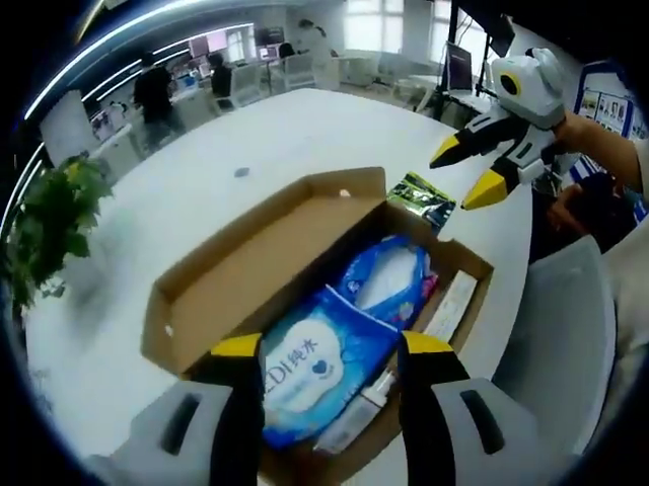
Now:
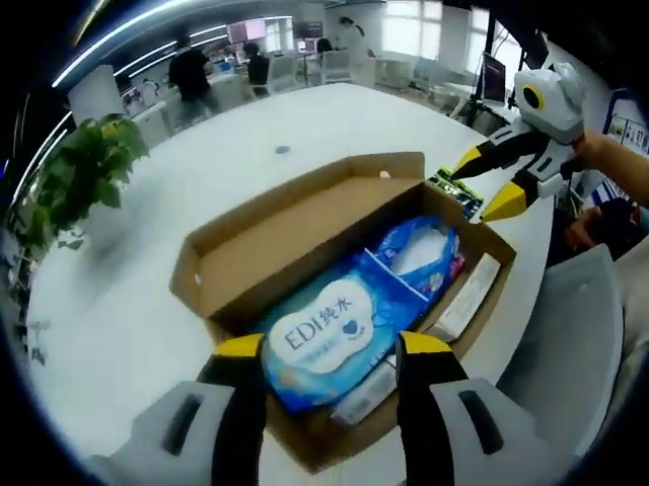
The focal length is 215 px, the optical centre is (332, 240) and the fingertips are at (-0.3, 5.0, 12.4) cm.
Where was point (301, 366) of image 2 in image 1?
[277, 406]
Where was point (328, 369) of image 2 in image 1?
[304, 407]
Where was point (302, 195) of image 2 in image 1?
[263, 225]
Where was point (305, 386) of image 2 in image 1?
[285, 423]
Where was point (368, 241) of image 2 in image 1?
[330, 275]
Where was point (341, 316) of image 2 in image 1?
[309, 357]
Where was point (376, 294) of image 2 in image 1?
[343, 330]
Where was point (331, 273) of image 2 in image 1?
[293, 316]
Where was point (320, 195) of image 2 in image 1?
[281, 223]
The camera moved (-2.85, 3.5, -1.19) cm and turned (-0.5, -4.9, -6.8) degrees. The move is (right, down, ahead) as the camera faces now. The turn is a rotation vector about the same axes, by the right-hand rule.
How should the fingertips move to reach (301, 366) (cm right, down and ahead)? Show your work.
Match in image 1: (277, 406)
Lens distortion: too large to triangulate
Estimated depth: about 17.7 cm
Right of the camera: about -2.9 cm
Down from the camera: about 11.9 cm
Offset = (right, down, depth) - fingertips = (-2.9, 11.9, 17.7) - (-0.3, 5.0, 12.4) = (-2.6, 6.9, 5.3) cm
Between the fingers? no
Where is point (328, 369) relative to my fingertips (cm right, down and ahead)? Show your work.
Match in image 1: (304, 407)
Lens distortion: too large to triangulate
Estimated depth: about 17.6 cm
Right of the camera: about -0.4 cm
Down from the camera: about 12.1 cm
Offset = (right, down, depth) - fingertips = (-0.4, 12.1, 17.6) - (-0.3, 5.0, 12.4) = (-0.1, 7.1, 5.2) cm
Between the fingers? no
